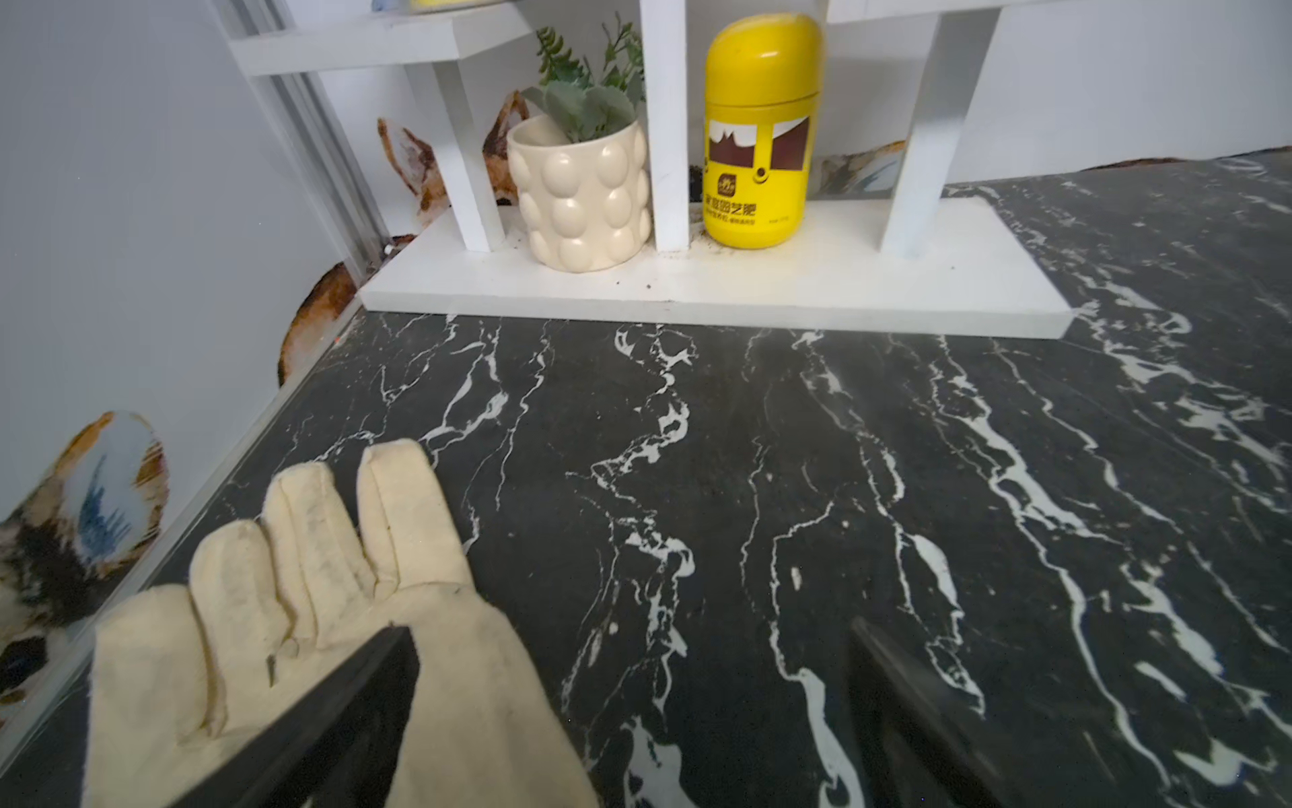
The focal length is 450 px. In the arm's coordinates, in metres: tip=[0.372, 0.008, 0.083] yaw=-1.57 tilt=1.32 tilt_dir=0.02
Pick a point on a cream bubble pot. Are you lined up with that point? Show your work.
Cream bubble pot: pixel (583, 204)
Going straight down, the gripper lands at: (653, 748)
Gap right in the picture ≈ -0.031 m
Gap up in the picture ≈ 0.259 m
Picture right, in the arm's axes = (cos(yaw), sin(yaw)) = (cos(-1.57), sin(-1.57)) = (0.001, -1.000)
Picture up, in the arm's axes = (-sin(yaw), cos(yaw)) = (1.000, 0.001)
Move = gap right × picture right + gap up × picture up = -0.031 × (0.001, -1.000) + 0.259 × (1.000, 0.001) = (0.259, 0.031) m
Goal = tip + move = (0.372, 0.008) + (0.259, 0.031) = (0.631, 0.039) m
Length of the move = √(0.259² + 0.031²) = 0.261 m
Lined up (within 0.02 m)? 0.261 ≥ 0.02, so no
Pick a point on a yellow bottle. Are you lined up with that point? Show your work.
Yellow bottle: pixel (760, 141)
Going straight down, the gripper lands at: (653, 748)
Gap right in the picture ≈ 0.082 m
Gap up in the picture ≈ 0.266 m
Picture right, in the arm's axes = (cos(yaw), sin(yaw)) = (cos(-1.57), sin(-1.57)) = (0.001, -1.000)
Picture up, in the arm's axes = (-sin(yaw), cos(yaw)) = (1.000, 0.001)
Move = gap right × picture right + gap up × picture up = 0.082 × (0.001, -1.000) + 0.266 × (1.000, 0.001) = (0.266, -0.082) m
Goal = tip + move = (0.372, 0.008) + (0.266, -0.082) = (0.638, -0.074) m
Length of the move = √(0.266² + (-0.082)²) = 0.278 m
Lined up (within 0.02 m)? 0.278 ≥ 0.02, so no
